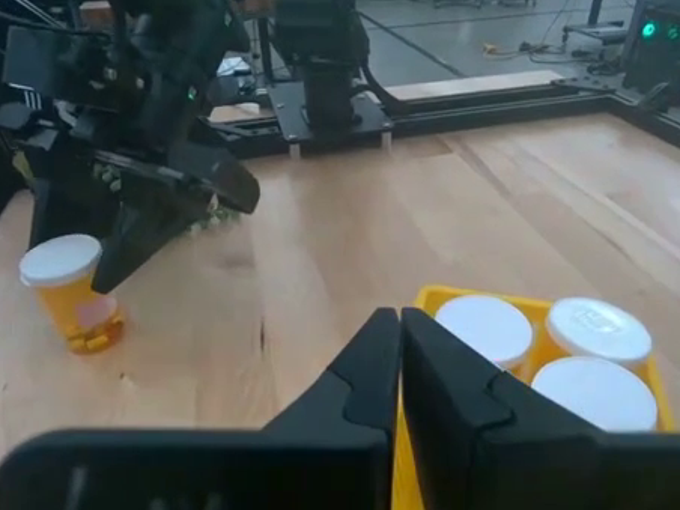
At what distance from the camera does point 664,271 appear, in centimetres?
36.1
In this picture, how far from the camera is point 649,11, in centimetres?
313.7
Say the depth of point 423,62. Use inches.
138.1
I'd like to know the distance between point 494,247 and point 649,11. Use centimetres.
371.2
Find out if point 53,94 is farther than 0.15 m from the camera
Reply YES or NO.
YES
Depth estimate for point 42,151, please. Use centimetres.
31.1
